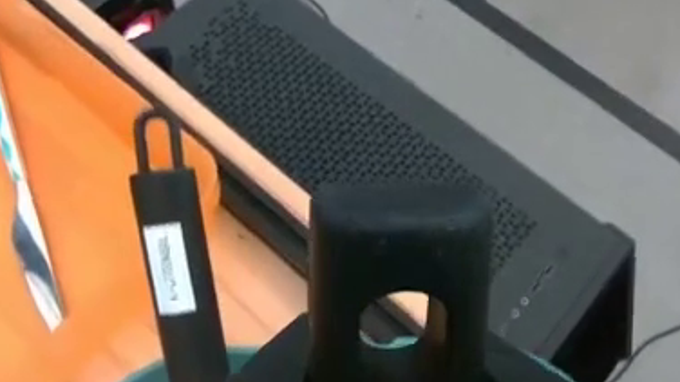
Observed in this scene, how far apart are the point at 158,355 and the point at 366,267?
27.3 centimetres

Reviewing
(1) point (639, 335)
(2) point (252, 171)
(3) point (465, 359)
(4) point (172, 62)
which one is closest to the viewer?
(3) point (465, 359)

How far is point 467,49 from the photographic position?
4.978 feet

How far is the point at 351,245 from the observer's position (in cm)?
7.2

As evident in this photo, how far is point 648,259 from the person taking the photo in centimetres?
128.2

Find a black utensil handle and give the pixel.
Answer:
(396, 299)

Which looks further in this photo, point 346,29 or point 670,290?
point 346,29

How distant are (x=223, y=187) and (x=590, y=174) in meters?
1.214

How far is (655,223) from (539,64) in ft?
1.588

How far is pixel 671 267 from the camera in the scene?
1.277m

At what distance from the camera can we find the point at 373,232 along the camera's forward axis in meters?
0.071

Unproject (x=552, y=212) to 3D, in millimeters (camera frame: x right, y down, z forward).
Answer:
(200, 21, 553)

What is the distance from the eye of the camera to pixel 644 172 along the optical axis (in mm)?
1381

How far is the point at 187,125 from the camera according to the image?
1.155 ft

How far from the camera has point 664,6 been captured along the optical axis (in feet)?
5.351

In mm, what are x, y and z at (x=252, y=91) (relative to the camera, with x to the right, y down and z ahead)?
(-88, -98, 598)

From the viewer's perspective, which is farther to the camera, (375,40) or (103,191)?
(375,40)

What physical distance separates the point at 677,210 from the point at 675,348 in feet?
1.058
